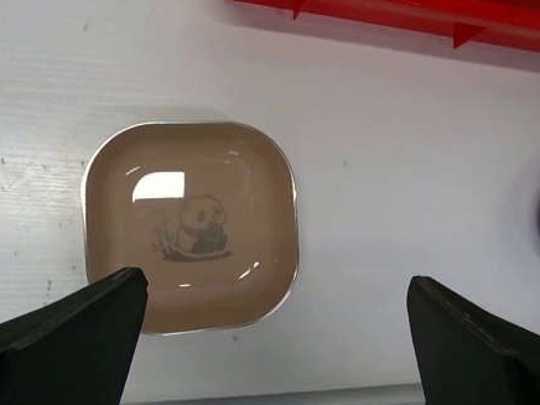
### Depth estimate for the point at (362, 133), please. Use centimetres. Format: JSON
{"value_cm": 40.2}

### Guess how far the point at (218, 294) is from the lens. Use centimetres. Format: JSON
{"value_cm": 36.4}

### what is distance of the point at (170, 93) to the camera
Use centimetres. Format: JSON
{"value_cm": 36.8}

